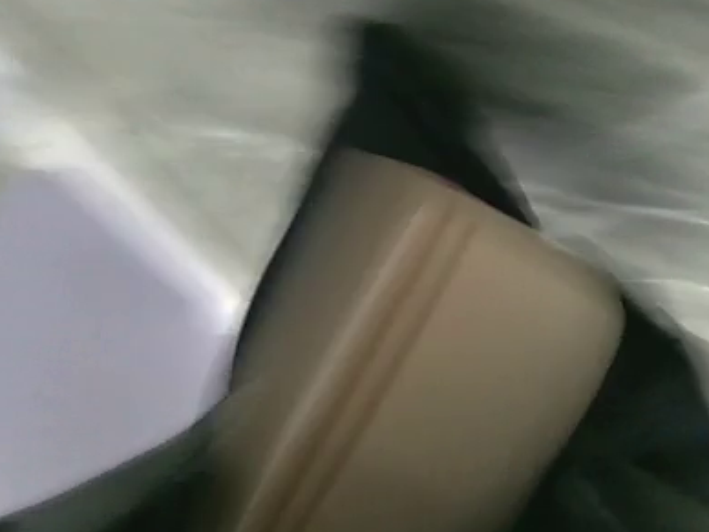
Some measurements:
| point [457, 244] distance from lens | 10 centimetres |
| camera depth of point [379, 317] | 10 centimetres |
| nearer item, point [693, 176] vs point [222, 183] | Point [693, 176] |
| camera range to point [106, 112] | 37 centimetres |
| camera depth of point [580, 61] | 17 centimetres |
